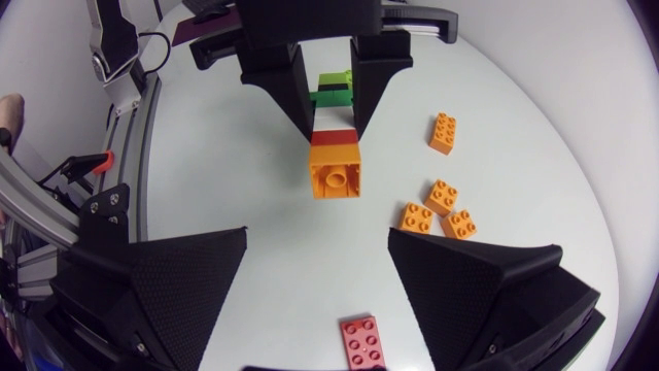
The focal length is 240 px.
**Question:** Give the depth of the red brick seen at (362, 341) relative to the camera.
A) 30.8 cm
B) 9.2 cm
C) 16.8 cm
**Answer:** C) 16.8 cm

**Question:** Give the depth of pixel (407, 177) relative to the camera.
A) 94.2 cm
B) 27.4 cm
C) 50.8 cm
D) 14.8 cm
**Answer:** B) 27.4 cm

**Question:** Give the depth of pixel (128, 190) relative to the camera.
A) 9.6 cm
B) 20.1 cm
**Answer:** B) 20.1 cm

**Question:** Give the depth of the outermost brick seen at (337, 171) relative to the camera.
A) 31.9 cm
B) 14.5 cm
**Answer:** B) 14.5 cm

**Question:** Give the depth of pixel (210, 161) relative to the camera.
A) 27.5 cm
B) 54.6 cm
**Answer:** A) 27.5 cm

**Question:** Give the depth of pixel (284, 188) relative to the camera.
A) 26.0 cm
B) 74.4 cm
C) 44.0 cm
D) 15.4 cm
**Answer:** A) 26.0 cm

